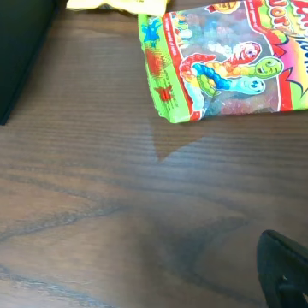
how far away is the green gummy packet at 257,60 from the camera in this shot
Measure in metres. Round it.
The green gummy packet at 257,60 sits about 0.22 metres away.

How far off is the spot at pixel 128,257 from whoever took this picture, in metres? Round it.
0.18 metres.

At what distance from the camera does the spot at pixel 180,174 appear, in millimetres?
Looks like 205 millimetres.

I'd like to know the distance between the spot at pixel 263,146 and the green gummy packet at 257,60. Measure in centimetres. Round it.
About 7 centimetres.

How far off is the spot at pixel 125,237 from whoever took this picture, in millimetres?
Approximately 184 millimetres.

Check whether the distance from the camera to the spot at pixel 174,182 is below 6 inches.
no

